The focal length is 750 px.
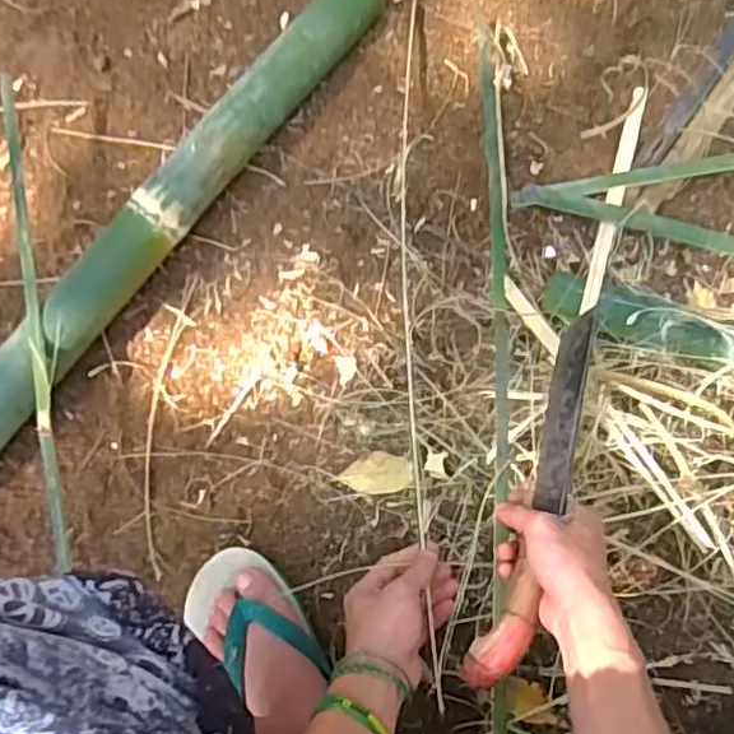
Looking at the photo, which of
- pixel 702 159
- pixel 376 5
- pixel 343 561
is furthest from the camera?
pixel 376 5

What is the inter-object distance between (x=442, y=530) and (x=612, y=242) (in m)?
0.34

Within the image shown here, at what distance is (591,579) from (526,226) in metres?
0.42

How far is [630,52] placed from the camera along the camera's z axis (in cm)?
82.3

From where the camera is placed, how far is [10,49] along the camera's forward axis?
0.94 m

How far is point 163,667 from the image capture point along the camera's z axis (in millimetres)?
464

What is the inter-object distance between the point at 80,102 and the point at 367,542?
0.57 m

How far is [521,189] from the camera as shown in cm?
80.0

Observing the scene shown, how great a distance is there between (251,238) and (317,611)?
1.273 feet

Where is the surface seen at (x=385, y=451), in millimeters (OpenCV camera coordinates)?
(22, 89, 740)

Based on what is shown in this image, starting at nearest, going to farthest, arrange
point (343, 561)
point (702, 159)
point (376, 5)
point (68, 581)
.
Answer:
point (68, 581), point (343, 561), point (702, 159), point (376, 5)

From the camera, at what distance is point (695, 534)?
0.63 metres

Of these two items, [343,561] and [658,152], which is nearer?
[343,561]

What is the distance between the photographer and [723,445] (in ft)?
2.29

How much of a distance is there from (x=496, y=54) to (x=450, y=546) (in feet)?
1.71

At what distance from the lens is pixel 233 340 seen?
0.79 m

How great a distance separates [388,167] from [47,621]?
58.1 cm

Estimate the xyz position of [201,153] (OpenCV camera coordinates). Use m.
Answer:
(-0.151, -0.195, 0.787)

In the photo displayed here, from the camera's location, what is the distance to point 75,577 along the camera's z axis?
500 millimetres

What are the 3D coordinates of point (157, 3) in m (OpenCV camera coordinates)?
(-0.222, -0.390, 0.945)

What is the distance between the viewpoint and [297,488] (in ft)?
2.43

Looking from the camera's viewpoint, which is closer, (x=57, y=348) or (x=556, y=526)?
(x=556, y=526)

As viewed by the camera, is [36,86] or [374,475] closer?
[374,475]
